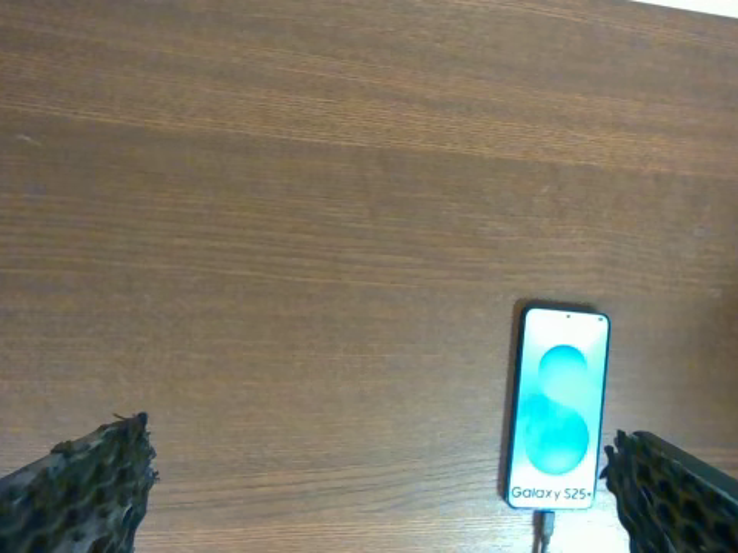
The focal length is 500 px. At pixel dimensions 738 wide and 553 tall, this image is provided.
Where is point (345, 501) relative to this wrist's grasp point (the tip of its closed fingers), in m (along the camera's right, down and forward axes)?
(-0.021, 0.133, 0.274)

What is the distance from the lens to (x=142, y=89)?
0.356 m

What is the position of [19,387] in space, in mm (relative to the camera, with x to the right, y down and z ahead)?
(-231, 74, 338)

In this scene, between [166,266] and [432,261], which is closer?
[166,266]

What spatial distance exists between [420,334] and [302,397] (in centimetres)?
10.0

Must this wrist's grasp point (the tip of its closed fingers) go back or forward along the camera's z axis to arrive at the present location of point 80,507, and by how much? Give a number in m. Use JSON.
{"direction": "back", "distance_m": 0.018}

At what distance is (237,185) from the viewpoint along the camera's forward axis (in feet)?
1.195

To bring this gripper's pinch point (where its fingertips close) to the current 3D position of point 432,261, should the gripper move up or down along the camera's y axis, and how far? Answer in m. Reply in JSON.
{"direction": "up", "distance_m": 0.045}

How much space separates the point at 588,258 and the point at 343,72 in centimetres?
24.6

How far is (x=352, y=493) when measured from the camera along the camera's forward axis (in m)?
0.370

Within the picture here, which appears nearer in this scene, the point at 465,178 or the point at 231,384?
the point at 231,384

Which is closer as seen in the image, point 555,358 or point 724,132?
point 555,358

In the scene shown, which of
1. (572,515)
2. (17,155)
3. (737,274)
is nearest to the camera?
(17,155)

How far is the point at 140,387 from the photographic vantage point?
1.148ft

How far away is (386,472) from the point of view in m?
0.374

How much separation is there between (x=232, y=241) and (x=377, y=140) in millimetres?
132

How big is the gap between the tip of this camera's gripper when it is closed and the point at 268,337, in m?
0.280

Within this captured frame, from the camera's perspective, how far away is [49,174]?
0.345 metres

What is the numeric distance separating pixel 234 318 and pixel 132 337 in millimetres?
69

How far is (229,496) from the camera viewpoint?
0.356m

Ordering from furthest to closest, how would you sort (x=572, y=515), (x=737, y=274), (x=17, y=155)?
(x=737, y=274)
(x=572, y=515)
(x=17, y=155)

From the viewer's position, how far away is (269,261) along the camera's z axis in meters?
0.366

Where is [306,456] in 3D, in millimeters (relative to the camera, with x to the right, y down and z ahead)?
(-45, 132, 365)

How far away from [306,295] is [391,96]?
166 mm

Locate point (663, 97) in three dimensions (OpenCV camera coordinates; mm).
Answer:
(257, -156, 421)

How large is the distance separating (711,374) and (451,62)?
34.8 centimetres

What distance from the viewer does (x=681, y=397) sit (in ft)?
1.363
